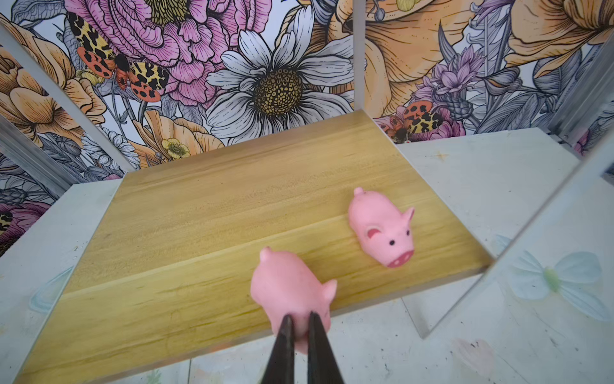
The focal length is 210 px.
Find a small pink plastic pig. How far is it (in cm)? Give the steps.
Location: (378, 223)
Edge pixels: (369, 254), (392, 203)
Span in the image = √((392 − 369)² + (254 − 203)²) = 56 px
Physical span ≈ 3.2 cm
Depth = focal length × physical span / span in the image = 210 × 3.2 / 56 = 12.0 cm
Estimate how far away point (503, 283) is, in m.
0.265
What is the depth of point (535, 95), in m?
0.415
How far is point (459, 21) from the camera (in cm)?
34.1
